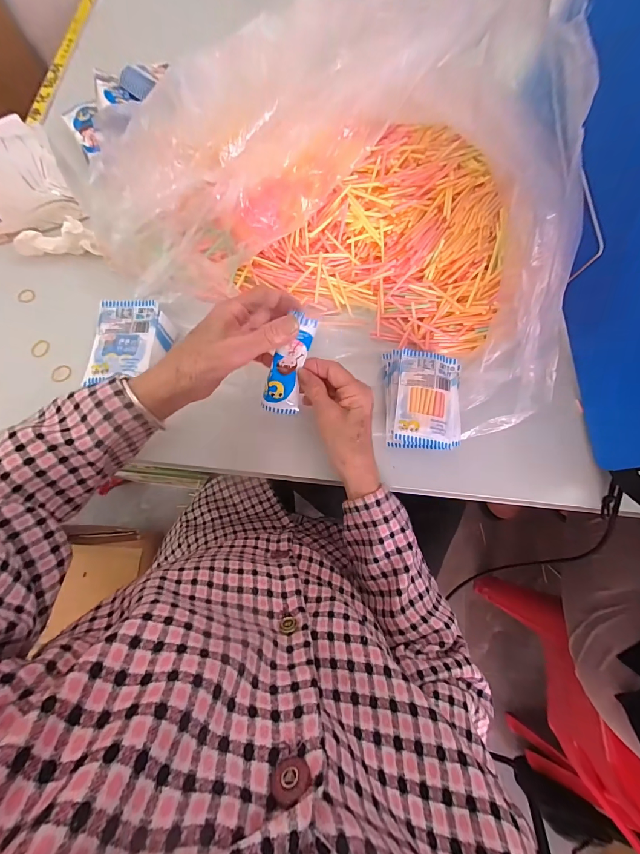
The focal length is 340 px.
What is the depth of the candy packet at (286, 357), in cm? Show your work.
Edges: (300, 312), (278, 414)
Actual span ≈ 10.2 cm
Span in the image = √((300 − 278)² + (414 − 312)²) = 104 px
Depth = focal length × actual span ÷ span in the image = 340 × 10.2 ÷ 104 = 33.3 cm
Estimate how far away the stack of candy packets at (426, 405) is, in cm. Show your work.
Edges: (422, 351), (423, 449)
Actual span ≈ 11.0 cm
Span in the image = √((423 − 422)² + (449 − 351)²) = 98 px
Depth = focal length × actual span ÷ span in the image = 340 × 11.0 ÷ 98 = 38.2 cm
